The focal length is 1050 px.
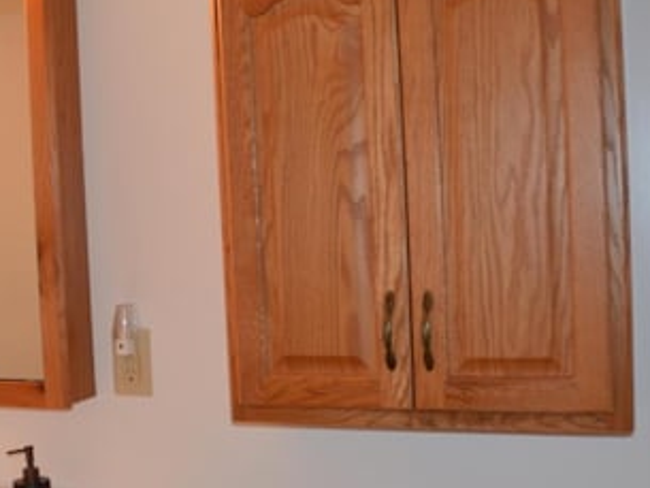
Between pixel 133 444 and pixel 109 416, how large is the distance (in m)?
0.08

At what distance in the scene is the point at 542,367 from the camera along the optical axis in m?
1.59

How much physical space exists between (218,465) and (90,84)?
0.80 m

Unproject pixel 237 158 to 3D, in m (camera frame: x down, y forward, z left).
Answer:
(-0.14, 1.72, 0.14)

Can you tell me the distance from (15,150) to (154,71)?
1.06ft

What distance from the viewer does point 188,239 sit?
2.03 m

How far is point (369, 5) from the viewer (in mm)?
1649

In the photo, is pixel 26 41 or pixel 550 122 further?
pixel 26 41

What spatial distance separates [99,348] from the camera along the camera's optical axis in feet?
6.89

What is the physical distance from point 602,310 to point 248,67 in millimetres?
660

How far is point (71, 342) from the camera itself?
2027 mm

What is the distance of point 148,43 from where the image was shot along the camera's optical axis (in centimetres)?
205

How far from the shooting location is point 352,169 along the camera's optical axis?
5.46ft

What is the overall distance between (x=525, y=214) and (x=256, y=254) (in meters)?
0.43

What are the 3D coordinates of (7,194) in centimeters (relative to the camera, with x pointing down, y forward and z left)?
(-10, 207, 64)

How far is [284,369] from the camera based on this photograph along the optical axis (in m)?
1.71

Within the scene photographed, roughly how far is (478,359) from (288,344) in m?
0.30

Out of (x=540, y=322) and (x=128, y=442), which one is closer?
(x=540, y=322)

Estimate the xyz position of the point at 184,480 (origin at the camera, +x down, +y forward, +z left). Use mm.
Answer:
(469, 2054, 278)

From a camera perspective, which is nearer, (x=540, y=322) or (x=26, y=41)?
(x=540, y=322)

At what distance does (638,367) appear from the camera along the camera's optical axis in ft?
5.79
